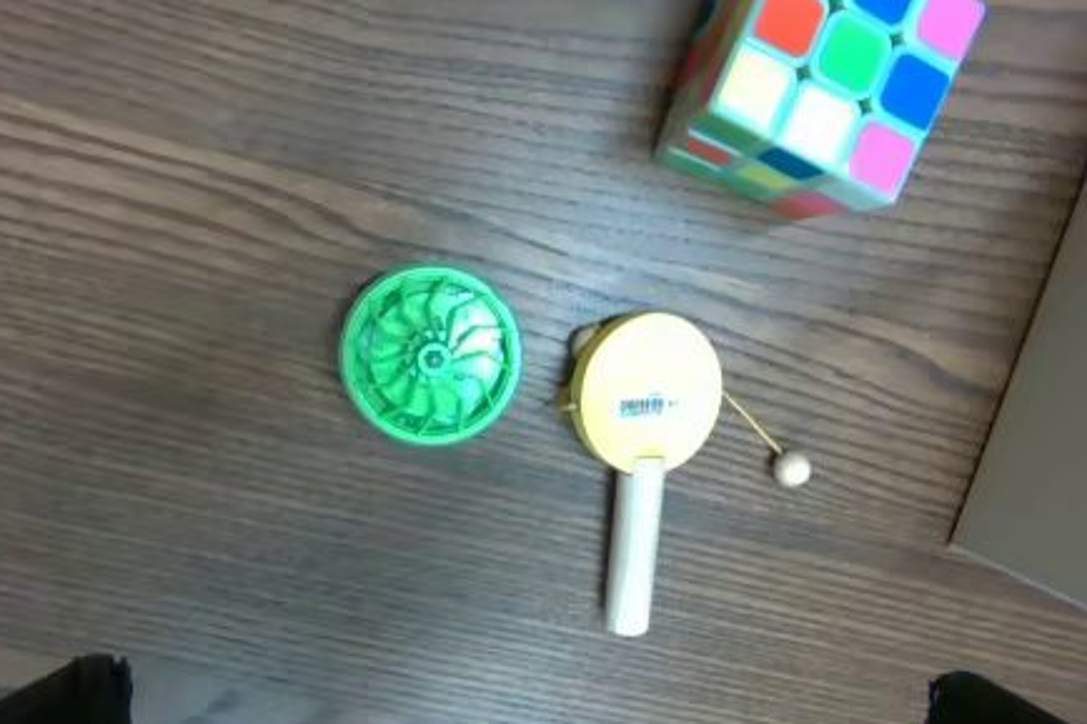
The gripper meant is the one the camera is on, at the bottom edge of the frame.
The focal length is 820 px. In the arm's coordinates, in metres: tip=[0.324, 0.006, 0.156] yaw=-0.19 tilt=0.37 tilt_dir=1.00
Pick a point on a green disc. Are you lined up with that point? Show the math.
Green disc: at (432, 354)
Going straight down, the gripper lands at: (455, 458)
Gap right in the image ≈ -0.008 m
Gap up in the image ≈ 0.034 m
Image right, in the arm's axes = (cos(yaw), sin(yaw)) = (cos(-0.19), sin(-0.19)) = (0.982, -0.189)
Image up, in the arm's axes = (-sin(yaw), cos(yaw)) = (0.189, 0.982)
Move = gap right × image right + gap up × image up = -0.008 × (0.982, -0.189) + 0.034 × (0.189, 0.982) = (-0.001, 0.035) m
Target = tip + move = (0.324, 0.006) + (-0.001, 0.035) = (0.323, 0.041) m
Length of the move = √((-0.001)² + 0.035²) = 0.035 m
Lined up (within 0.02 m)? 0.035 ≥ 0.02, so no
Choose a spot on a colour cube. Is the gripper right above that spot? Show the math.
Colour cube: at (817, 71)
Going straight down, the gripper lands at: (455, 458)
Gap right in the image ≈ 0.087 m
Gap up in the image ≈ 0.106 m
Image right, in the arm's axes = (cos(yaw), sin(yaw)) = (cos(-0.19), sin(-0.19)) = (0.982, -0.189)
Image up, in the arm's axes = (-sin(yaw), cos(yaw)) = (0.189, 0.982)
Move = gap right × image right + gap up × image up = 0.087 × (0.982, -0.189) + 0.106 × (0.189, 0.982) = (0.105, 0.088) m
Target = tip + move = (0.324, 0.006) + (0.105, 0.088) = (0.429, 0.094) m
Length of the move = √(0.105² + 0.088²) = 0.137 m
Lined up (within 0.02 m)? 0.137 ≥ 0.02, so no
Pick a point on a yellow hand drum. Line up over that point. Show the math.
Yellow hand drum: at (639, 394)
Going straight down, the gripper lands at: (455, 458)
Gap right in the image ≈ 0.055 m
Gap up in the image ≈ 0.022 m
Image right, in the arm's axes = (cos(yaw), sin(yaw)) = (cos(-0.19), sin(-0.19)) = (0.982, -0.189)
Image up, in the arm's axes = (-sin(yaw), cos(yaw)) = (0.189, 0.982)
Move = gap right × image right + gap up × image up = 0.055 × (0.982, -0.189) + 0.022 × (0.189, 0.982) = (0.058, 0.011) m
Target = tip + move = (0.324, 0.006) + (0.058, 0.011) = (0.382, 0.017) m
Length of the move = √(0.058² + 0.011²) = 0.059 m
Lined up before moving (within 0.02 m)? 0.059 ≥ 0.02, so no
